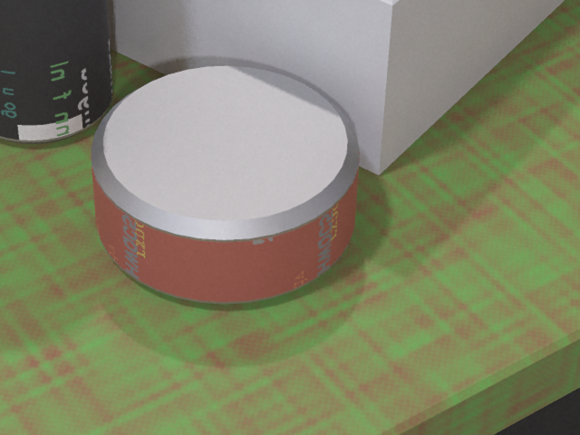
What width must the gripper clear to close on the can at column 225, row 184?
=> 8.2 cm
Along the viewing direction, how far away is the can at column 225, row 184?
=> 48.9 cm
